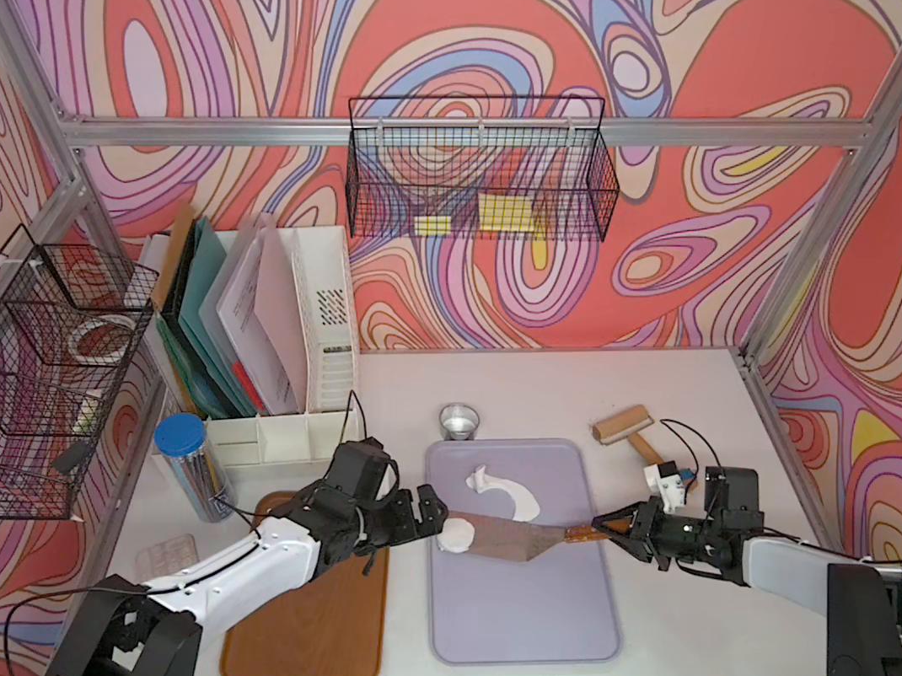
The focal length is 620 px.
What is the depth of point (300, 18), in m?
0.82
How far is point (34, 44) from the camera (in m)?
0.82
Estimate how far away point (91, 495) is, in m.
1.02
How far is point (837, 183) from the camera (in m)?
0.97
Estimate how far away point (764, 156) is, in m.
0.96
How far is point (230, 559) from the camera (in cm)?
54.4
